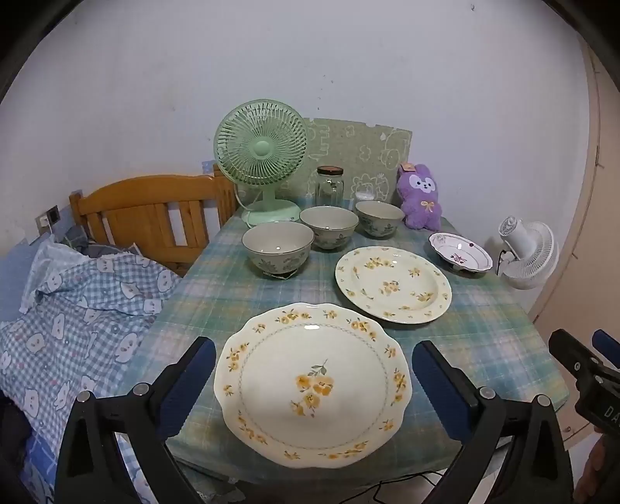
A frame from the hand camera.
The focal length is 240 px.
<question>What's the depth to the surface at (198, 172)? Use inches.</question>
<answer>It's 27.8 inches away.</answer>
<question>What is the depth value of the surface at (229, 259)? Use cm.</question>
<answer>I'd say 46.9 centimeters.</answer>
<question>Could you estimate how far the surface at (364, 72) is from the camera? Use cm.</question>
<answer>Approximately 51.6 centimeters.</answer>
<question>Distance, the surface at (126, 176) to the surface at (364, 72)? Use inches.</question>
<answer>The distance is about 37.2 inches.</answer>
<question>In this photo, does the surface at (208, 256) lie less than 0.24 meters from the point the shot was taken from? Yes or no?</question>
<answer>No.</answer>
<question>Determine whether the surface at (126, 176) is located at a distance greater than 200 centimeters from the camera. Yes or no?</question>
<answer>No.</answer>
